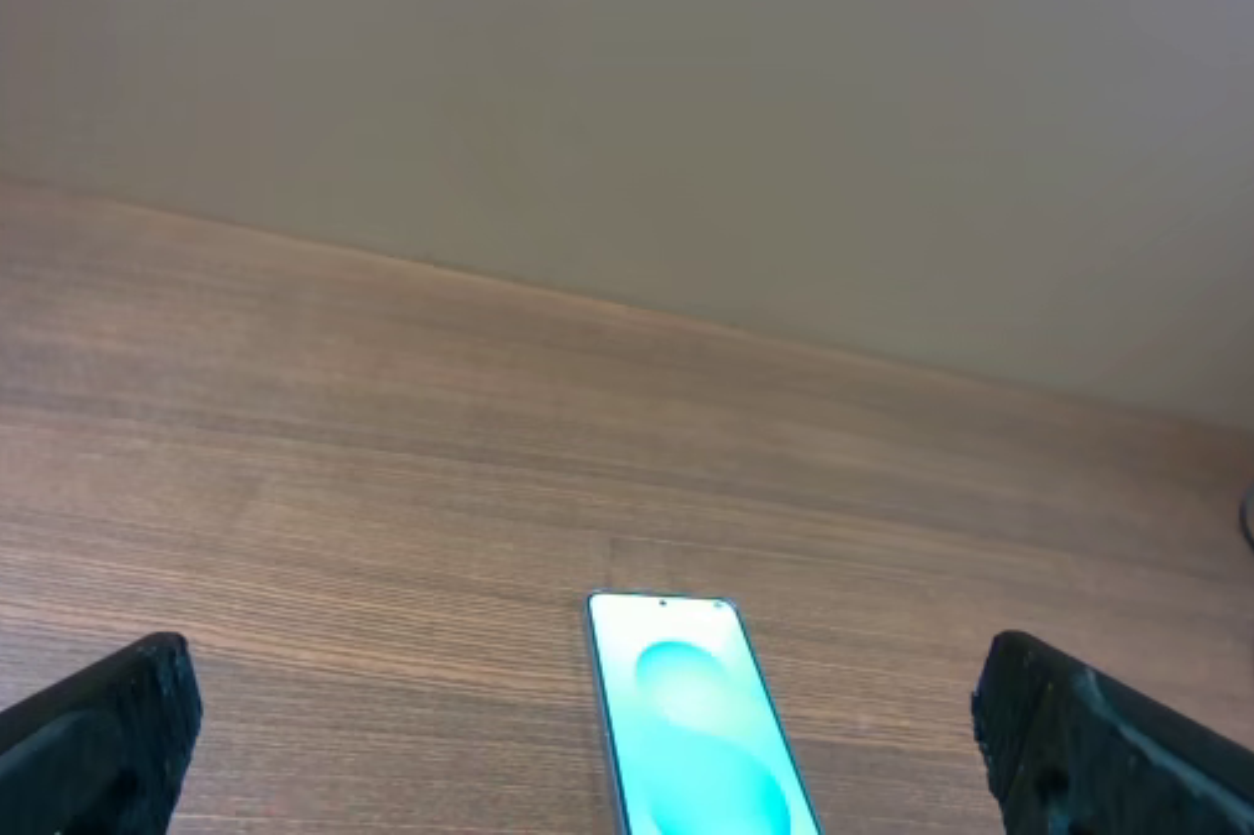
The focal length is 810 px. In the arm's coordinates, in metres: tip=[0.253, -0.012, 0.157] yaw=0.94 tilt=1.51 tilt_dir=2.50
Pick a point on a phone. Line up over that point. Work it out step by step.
Phone: pixel (705, 776)
Spot straight below the gripper: below the image
Gap right in the image ~ 0.083 m
Gap up in the image ~ 0.112 m
Image right, in the arm's axes = (cos(yaw), sin(yaw)) = (cos(0.94), sin(0.94)) = (0.590, 0.808)
Image up, in the arm's axes = (-sin(yaw), cos(yaw)) = (-0.808, 0.590)
Move = gap right * image right + gap up * image up = 0.083 * (0.590, 0.808) + 0.112 * (-0.808, 0.590) = (-0.042, 0.133) m
New position = tip + move = (0.253, -0.012) + (-0.042, 0.133) = (0.211, 0.121) m
Distance to move = sqrt((-0.042)**2 + 0.133**2) = 0.139 m
Lined up to begin with (within 0.02 m)? 0.139 >= 0.02, so no
